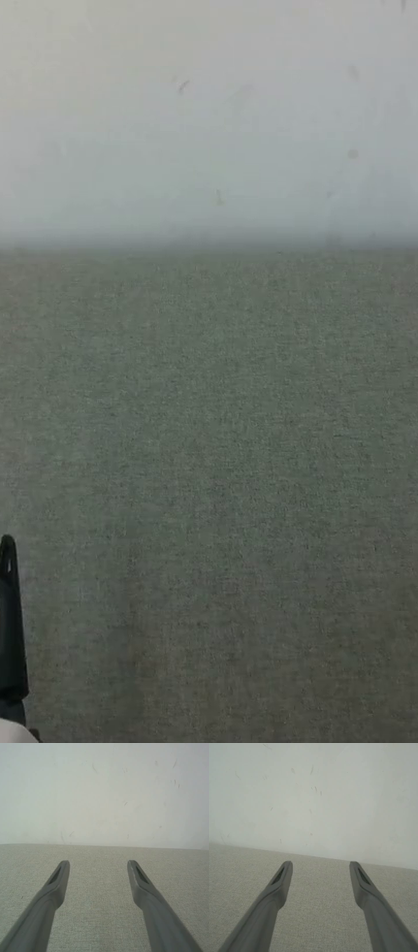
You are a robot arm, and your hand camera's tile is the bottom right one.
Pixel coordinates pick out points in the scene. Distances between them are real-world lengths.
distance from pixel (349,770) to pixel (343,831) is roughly 20.6 centimeters
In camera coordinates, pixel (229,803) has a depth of 56.8 centimeters.
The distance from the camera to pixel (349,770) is 44.1 centimeters.
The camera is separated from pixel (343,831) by 53.8 centimeters.
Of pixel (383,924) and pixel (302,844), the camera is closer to pixel (383,924).
